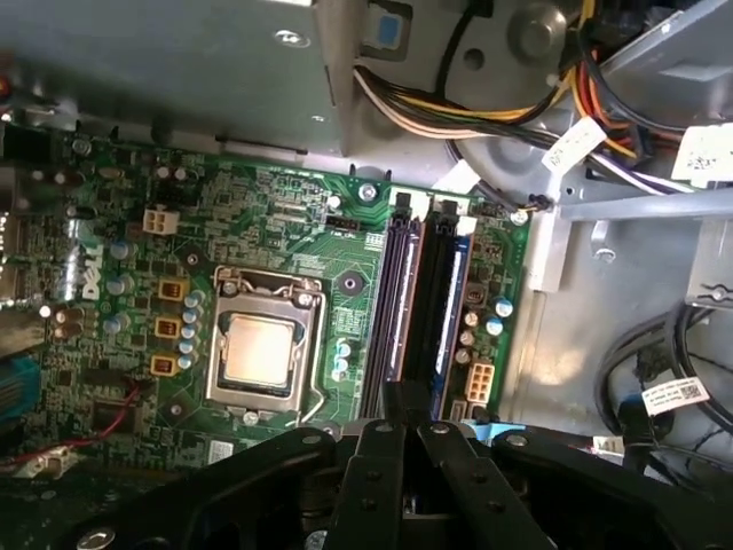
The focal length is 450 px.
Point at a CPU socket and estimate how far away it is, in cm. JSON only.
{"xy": [268, 320], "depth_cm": 21.2}
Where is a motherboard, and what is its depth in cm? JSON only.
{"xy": [227, 303], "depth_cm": 21.1}
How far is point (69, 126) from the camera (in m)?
0.210
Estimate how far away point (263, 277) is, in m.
0.213
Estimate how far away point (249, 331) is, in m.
0.212
